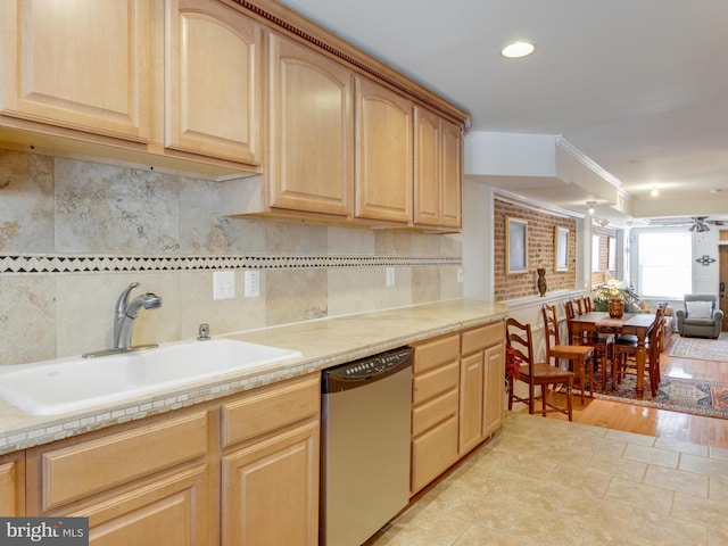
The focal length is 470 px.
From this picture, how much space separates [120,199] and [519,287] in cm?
439

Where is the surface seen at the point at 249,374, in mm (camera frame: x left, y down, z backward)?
(351, 312, -1434)

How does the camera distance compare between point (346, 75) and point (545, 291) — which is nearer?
point (346, 75)

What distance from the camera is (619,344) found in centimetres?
601

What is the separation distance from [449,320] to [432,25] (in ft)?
4.82

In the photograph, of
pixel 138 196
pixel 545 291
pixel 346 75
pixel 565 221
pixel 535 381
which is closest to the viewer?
pixel 138 196

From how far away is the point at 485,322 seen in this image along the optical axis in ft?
9.37

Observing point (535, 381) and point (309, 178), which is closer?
point (309, 178)

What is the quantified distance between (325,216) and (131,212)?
822 mm

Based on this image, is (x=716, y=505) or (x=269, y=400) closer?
(x=269, y=400)

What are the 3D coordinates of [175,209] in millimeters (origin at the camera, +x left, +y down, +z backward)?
(769, -258, -1909)

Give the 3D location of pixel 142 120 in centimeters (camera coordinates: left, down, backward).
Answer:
(70, -48, -147)

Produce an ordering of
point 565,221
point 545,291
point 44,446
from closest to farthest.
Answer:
point 44,446 → point 545,291 → point 565,221

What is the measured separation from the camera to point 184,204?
6.37 ft

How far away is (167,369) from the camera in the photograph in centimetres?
178

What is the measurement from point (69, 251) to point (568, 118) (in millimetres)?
3202

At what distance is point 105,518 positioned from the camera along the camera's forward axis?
1.12m

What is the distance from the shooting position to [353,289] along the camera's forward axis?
2.85 m

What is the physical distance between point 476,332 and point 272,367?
5.14ft

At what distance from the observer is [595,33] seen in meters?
2.16

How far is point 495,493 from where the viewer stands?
8.09 ft

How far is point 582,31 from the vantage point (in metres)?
2.13

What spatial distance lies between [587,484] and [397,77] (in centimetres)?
245
